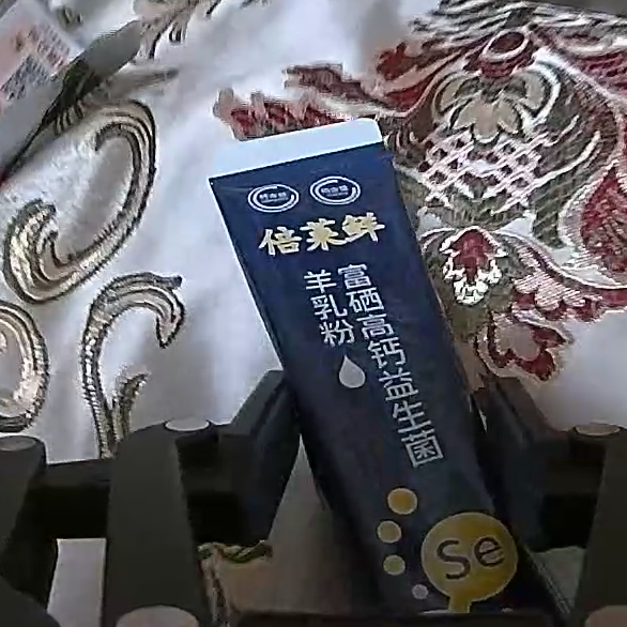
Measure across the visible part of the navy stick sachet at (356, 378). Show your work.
Actual size ≈ 2.7 cm
Opposite edges: (296, 401), (451, 343)
Size in pixels = √((451 − 296)² + (401 − 343)²) = 165 px
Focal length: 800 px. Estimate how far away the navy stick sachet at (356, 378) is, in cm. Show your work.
Depth = focal length × actual size ÷ size in pixels = 800 × 2.7 ÷ 165 = 13.1 cm
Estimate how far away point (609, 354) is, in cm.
20.0
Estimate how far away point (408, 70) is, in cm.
27.1
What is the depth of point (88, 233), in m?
0.24
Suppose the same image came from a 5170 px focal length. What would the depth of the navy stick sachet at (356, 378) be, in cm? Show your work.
Depth = focal length × actual size ÷ size in pixels = 5170 × 2.7 ÷ 165 = 84.6 cm
